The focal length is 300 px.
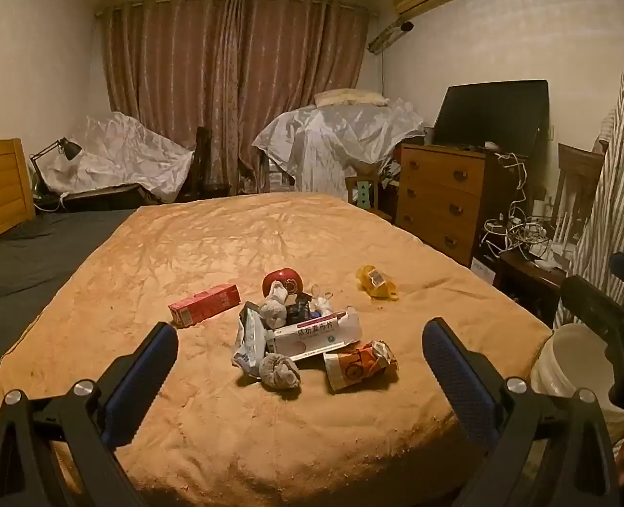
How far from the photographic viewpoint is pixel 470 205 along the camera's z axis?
1334 millimetres

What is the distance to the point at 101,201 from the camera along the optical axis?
145.3 centimetres

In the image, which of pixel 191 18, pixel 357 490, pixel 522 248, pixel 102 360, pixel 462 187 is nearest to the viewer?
pixel 357 490

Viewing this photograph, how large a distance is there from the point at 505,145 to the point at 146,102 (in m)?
2.832

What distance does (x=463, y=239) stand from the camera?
1.412 meters

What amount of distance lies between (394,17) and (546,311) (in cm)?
286.7

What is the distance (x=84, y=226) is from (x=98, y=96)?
1.891m

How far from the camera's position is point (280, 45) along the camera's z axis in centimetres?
229.9

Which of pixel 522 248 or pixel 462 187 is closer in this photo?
pixel 522 248

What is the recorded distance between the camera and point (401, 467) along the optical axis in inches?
11.40

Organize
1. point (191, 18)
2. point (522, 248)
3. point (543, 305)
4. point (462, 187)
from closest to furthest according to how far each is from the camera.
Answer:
point (543, 305) < point (522, 248) < point (462, 187) < point (191, 18)

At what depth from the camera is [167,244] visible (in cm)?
88.1

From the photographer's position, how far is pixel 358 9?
7.782 feet

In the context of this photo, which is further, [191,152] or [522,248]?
[191,152]

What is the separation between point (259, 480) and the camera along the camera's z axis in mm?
247

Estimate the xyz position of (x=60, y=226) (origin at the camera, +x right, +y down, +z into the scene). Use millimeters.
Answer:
(-1245, -122, 1068)

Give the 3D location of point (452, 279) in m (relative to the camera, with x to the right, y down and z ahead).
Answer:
(0.336, 0.064, 0.647)

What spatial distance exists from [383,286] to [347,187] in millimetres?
1765

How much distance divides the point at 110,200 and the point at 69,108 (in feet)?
3.886

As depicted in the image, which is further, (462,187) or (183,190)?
(183,190)

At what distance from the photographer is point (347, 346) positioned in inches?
16.30

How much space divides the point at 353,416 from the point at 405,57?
114.77 inches

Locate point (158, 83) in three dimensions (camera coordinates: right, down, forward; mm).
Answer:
(-1403, -1563, 2114)
